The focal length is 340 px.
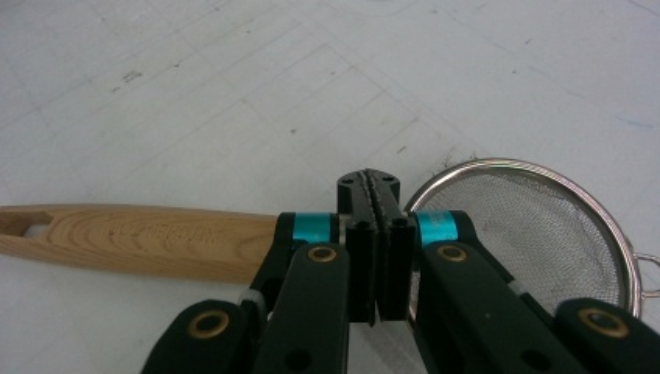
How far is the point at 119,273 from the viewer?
0.115m

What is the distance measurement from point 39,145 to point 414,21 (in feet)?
0.586

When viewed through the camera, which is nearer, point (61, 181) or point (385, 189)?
point (385, 189)

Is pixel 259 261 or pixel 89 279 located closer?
pixel 259 261

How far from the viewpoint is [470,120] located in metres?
0.141

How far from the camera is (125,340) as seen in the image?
0.106 meters

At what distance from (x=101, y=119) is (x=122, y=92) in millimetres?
15

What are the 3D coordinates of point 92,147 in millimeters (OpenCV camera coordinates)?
(-98, -16, 139)

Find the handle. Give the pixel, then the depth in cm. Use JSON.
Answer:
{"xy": [156, 240], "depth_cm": 9.5}

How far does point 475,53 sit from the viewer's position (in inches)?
6.22

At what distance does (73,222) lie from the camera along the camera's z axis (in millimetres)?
114

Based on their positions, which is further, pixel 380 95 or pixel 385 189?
pixel 380 95

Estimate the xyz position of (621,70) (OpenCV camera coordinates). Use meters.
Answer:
(0.132, -0.052, 0.152)

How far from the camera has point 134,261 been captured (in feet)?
0.356

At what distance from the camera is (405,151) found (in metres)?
0.135

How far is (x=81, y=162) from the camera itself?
13.7 centimetres

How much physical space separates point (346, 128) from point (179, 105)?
0.073 metres

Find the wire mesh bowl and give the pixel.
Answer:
(528,226)

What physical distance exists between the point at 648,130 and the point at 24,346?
0.240m
